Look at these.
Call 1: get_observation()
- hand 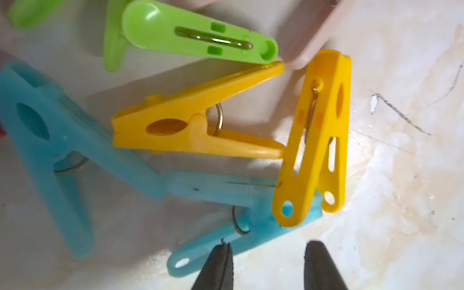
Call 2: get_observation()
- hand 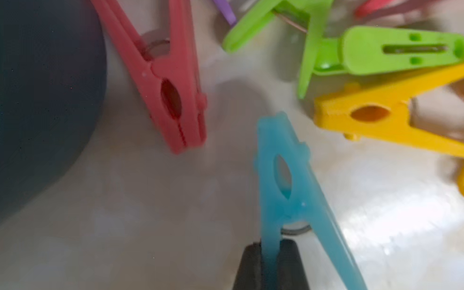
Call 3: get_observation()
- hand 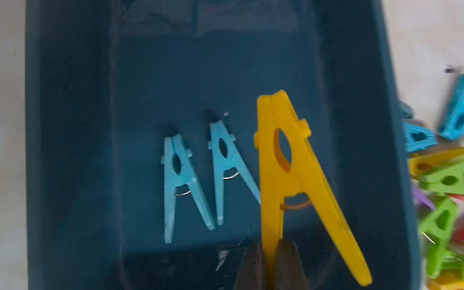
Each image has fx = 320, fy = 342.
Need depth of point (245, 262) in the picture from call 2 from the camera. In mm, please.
Depth: 91 mm.
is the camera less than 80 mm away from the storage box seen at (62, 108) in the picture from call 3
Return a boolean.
False
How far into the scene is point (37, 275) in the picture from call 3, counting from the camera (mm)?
I'd say 134 mm.
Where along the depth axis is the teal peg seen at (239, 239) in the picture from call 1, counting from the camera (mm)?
About 120 mm.
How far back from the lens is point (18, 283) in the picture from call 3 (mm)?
Point (18, 283) in the picture from call 3 sits about 199 mm away.
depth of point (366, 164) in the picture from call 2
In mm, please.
Somewhere near 107 mm.
